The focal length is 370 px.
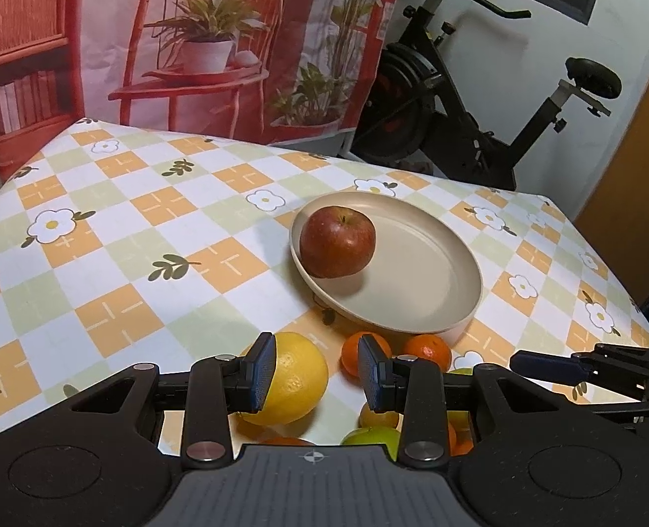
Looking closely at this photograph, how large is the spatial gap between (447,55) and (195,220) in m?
1.487

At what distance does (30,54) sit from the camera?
434 mm

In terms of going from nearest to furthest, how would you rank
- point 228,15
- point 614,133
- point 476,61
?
point 228,15
point 614,133
point 476,61

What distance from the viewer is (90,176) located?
1.205 feet

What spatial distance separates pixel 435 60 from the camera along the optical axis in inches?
46.20

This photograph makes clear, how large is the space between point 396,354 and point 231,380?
0.212m

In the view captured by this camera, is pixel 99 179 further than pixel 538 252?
No

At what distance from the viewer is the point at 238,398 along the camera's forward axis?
10.0 centimetres

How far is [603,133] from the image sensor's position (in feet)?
3.484

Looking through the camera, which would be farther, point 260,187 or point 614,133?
point 614,133

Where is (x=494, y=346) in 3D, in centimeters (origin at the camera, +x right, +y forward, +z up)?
(16.2, 32.1, -8.0)

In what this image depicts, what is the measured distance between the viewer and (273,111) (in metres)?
1.041

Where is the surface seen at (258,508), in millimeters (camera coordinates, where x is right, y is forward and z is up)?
(-10, 47, -37)

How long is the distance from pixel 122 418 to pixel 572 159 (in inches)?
62.81

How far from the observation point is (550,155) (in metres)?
1.254

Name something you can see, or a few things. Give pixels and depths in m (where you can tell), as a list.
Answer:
- lemon (295,380): 0.205 m
- beige plate (422,321)
- exercise bike (468,121): 1.020 m

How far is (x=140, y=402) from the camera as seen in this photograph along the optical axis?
0.075 metres

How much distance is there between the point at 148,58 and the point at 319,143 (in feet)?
2.440
